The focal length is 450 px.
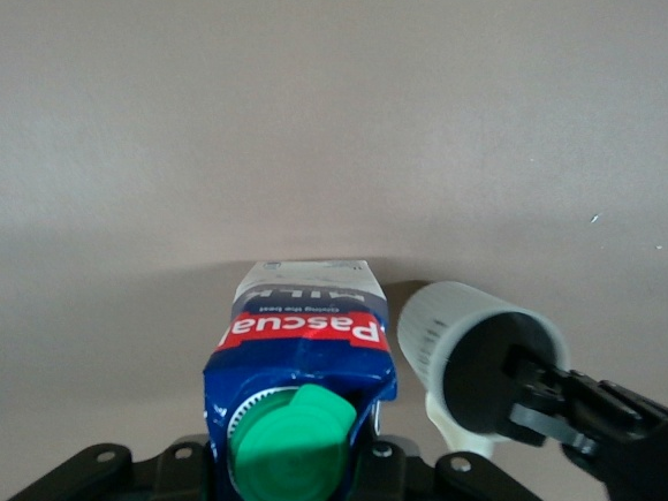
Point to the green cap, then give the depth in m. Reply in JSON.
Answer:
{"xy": [293, 448], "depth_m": 0.109}

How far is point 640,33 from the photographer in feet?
1.179

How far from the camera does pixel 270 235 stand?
1.150 feet

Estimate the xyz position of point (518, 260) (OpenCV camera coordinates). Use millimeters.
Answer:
(155, 9, 373)

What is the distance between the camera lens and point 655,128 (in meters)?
0.371

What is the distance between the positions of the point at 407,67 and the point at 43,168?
28.2 centimetres

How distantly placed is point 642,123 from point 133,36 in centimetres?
40.5

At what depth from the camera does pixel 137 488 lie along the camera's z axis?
4.08 inches

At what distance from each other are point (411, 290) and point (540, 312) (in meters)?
0.117

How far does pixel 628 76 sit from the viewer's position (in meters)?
0.363

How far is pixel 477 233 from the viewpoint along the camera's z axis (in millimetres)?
367

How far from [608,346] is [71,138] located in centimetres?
47.3

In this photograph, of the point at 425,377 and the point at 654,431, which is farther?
the point at 425,377

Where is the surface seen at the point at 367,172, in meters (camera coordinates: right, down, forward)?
(0.027, -0.061, 0.352)

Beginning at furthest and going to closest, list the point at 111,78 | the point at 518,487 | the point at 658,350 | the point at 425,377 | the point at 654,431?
the point at 658,350
the point at 111,78
the point at 425,377
the point at 654,431
the point at 518,487

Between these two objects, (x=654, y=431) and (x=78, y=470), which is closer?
(x=78, y=470)

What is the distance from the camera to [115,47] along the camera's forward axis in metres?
0.323

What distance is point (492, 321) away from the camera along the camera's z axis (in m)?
0.259
